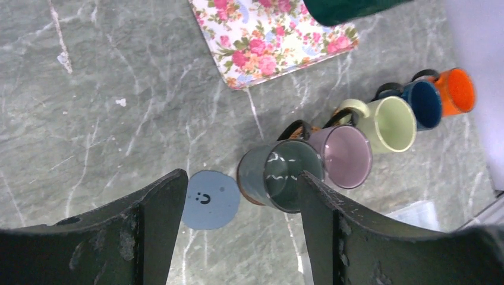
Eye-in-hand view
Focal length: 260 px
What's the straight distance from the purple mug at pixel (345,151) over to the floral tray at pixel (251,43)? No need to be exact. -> 230 millimetres
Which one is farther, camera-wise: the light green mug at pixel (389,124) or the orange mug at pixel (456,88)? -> the orange mug
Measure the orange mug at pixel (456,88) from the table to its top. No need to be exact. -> 92 millimetres
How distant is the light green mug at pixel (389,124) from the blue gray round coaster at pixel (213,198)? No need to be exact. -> 325 millimetres
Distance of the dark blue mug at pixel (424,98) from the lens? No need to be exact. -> 475 millimetres
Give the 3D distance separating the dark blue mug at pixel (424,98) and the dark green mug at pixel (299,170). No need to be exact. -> 299 millimetres
